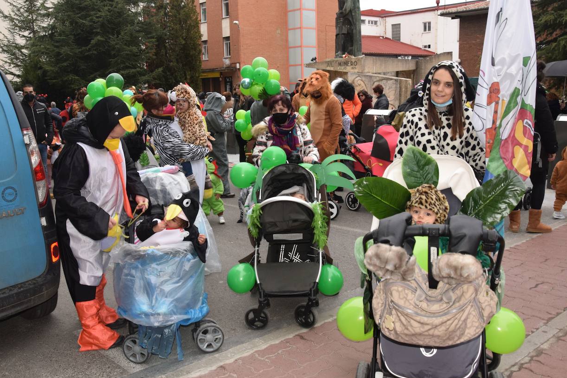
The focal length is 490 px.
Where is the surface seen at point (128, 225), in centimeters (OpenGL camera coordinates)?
(-120, -28, -379)

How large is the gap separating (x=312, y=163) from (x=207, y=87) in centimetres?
3908

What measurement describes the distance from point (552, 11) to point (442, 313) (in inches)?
775

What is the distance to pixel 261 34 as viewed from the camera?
38.1 metres

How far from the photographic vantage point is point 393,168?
303 cm

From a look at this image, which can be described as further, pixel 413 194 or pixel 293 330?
pixel 293 330

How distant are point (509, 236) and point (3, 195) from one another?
583 centimetres

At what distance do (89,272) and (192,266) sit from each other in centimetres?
79

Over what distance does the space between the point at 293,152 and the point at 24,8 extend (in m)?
33.0

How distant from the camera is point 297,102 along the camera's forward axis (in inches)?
371

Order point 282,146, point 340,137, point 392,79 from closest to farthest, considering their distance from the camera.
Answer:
point 282,146, point 340,137, point 392,79

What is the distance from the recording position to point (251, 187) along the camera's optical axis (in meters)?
5.61

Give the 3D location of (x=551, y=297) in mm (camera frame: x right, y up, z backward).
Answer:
(2439, -986, -4520)

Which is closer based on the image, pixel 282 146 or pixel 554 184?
pixel 282 146

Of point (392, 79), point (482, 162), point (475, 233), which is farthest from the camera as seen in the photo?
point (392, 79)

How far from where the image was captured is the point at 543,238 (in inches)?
249

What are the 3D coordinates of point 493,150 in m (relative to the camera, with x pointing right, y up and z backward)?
(1.38, 0.26, -3.27)

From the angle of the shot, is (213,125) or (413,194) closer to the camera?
(413,194)

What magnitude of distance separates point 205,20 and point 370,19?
2394cm

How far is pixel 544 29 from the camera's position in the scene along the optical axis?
18.5 metres

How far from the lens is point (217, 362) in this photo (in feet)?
11.5

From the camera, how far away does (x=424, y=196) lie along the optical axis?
2.55 meters

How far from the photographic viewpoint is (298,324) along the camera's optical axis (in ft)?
13.3
